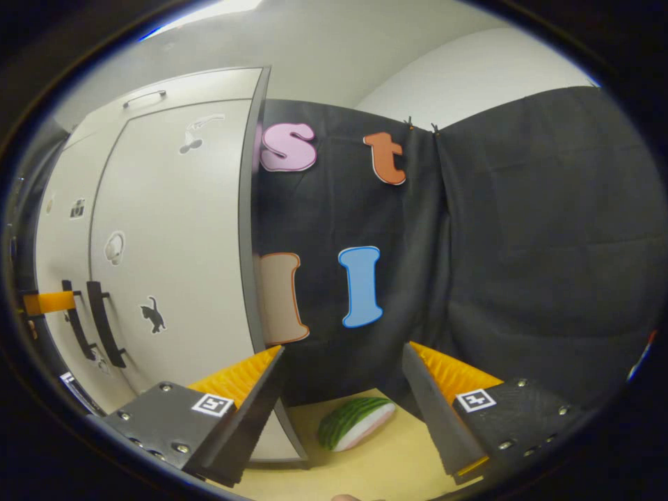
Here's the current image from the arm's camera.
Question: The surface at (337, 360) to the booth wall at (521, 264), how far? Use cm. Reply in plain English.
Answer: Somewhere around 77.1 cm.

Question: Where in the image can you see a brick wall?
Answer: I don't see any brick wall in this image.

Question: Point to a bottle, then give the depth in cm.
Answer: I can't find the bottle in this picture.

Question: Distance of the surface at (497, 326) from the lens? Use cm. Reply in plain English.
Answer: Depth: 62.6 cm.

Question: Tell me how far into the scene the surface at (342, 228) sits, measured from the camera. Use cm. Reply in plain English.
Answer: It's 73.5 cm away.

Question: How far back from the lens is the cabinet at (174, 229)? Use cm. Reply in plain English.
Answer: Close to 23.9 cm.

